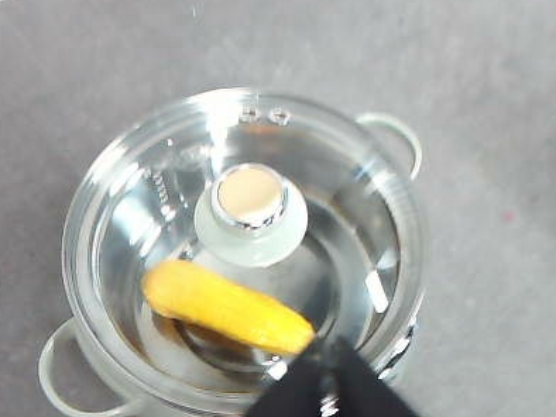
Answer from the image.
depth from camera for the yellow-orange corn cob at (229, 305)
Answer in inches. Tell me briefly.
Maybe 18.3 in.

Is the spot at (50, 73) or the spot at (82, 333) the nearer one? Tell me briefly.
The spot at (82, 333) sits closer.

closer to camera: the spot at (457, 204) or the spot at (281, 145)? Tell me briefly.
The spot at (281, 145) sits closer.

